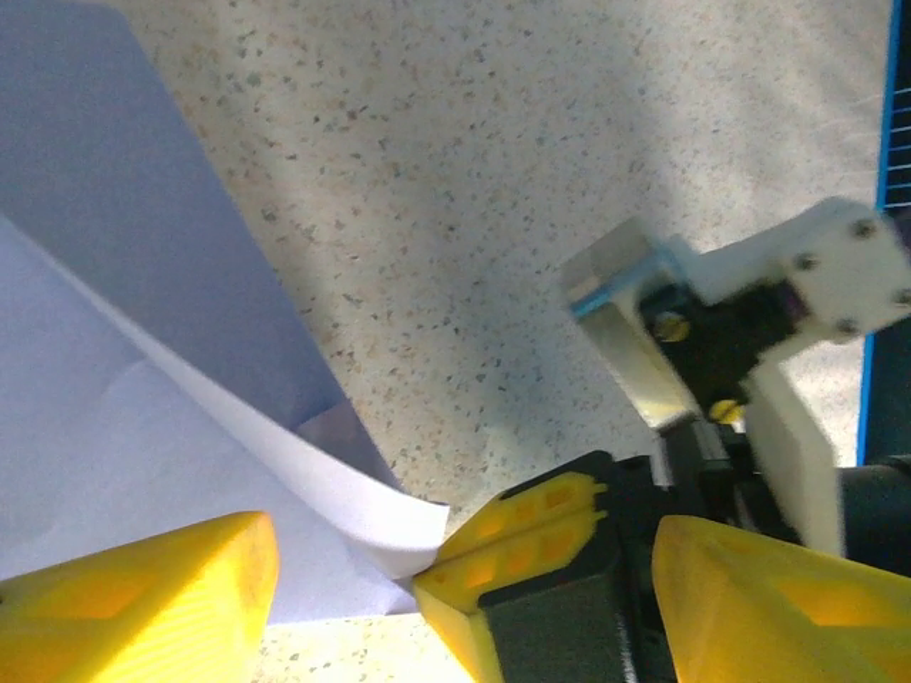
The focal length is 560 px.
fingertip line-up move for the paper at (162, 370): Left: 7 cm and up: 1 cm.
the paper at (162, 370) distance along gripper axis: 5 cm.
